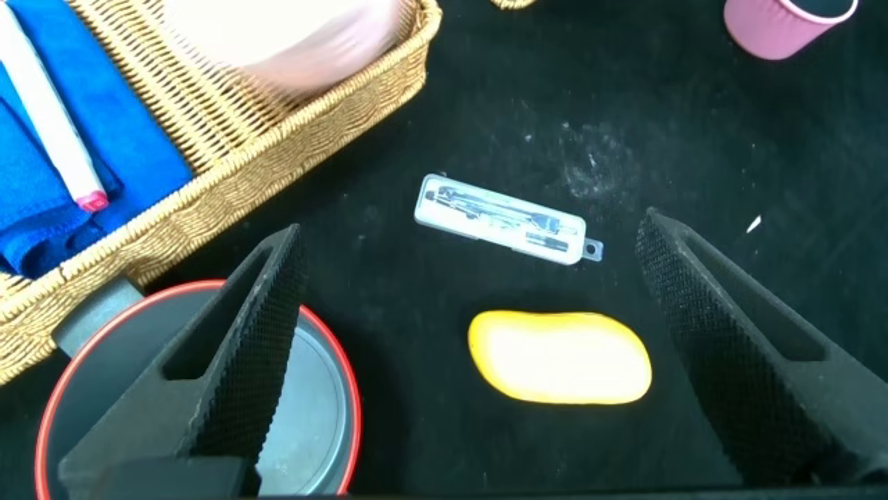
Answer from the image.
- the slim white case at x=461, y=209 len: 14.4 cm
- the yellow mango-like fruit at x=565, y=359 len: 11.2 cm
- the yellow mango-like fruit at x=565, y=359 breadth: 5.5 cm
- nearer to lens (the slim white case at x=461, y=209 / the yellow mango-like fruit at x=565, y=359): the yellow mango-like fruit
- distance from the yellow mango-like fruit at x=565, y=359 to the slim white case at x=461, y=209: 12.4 cm
